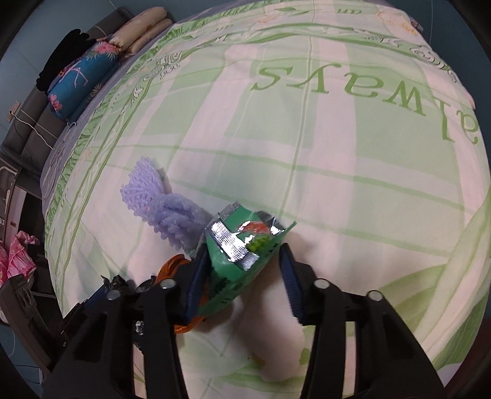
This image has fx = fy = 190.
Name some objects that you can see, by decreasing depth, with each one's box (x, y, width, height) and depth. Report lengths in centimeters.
- purple mesh sponge: [121, 157, 90, 96], 14.2 cm
- orange wrapper: [155, 254, 51, 80], 12.7 cm

